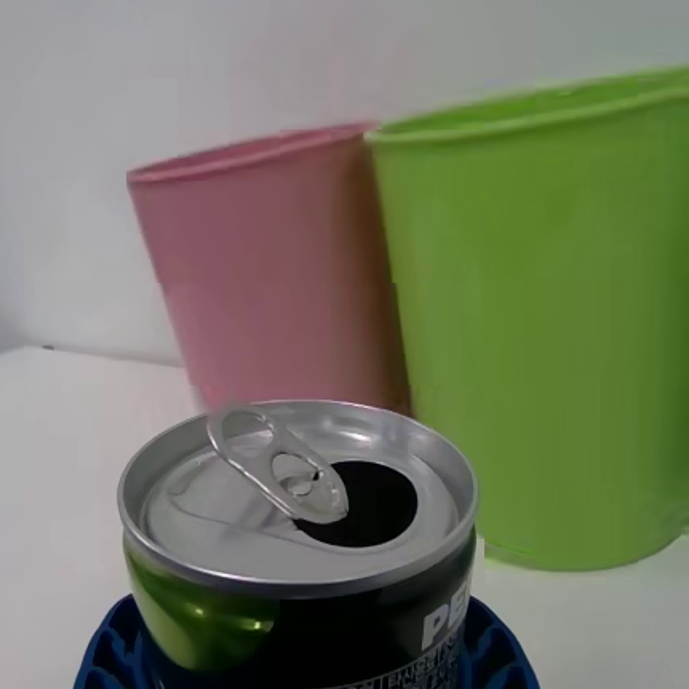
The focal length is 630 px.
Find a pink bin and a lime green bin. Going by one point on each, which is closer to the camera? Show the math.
Pink bin: pixel (288, 266), depth: about 33.6 cm
Lime green bin: pixel (544, 283), depth: about 25.2 cm
Depths: 25.2 < 33.6
Closer to the camera: lime green bin
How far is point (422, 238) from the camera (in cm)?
27.6
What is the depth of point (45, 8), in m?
0.539
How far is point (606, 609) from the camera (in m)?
0.293
